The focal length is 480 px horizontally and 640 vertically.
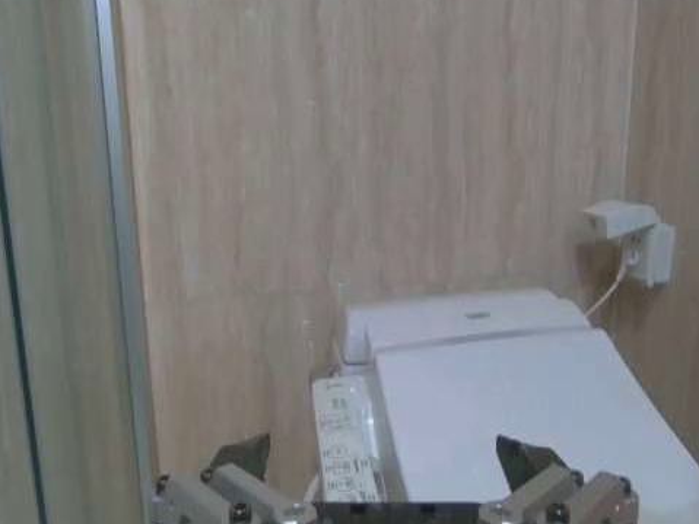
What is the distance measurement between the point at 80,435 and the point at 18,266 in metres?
0.317

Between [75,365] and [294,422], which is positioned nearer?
[75,365]

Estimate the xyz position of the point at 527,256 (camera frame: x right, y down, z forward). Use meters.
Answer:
(0.401, -0.009, 1.062)

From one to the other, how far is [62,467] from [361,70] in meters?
0.712

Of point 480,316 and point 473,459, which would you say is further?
point 480,316

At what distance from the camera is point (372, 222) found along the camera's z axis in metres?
0.994

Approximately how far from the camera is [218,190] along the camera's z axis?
0.938 m

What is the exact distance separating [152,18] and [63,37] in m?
0.157

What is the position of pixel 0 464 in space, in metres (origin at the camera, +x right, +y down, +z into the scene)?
(-0.384, 0.168, 0.532)

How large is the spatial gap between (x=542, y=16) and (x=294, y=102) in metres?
0.537

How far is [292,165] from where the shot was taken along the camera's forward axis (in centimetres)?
95.5

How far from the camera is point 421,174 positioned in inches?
39.36

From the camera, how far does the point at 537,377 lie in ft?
2.213

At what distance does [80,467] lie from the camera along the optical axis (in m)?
0.768

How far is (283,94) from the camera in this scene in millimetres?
938

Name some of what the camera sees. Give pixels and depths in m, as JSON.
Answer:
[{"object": "lid", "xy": [553, 412], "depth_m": 0.629}]

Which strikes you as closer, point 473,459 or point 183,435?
point 473,459

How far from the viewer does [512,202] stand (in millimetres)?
1043
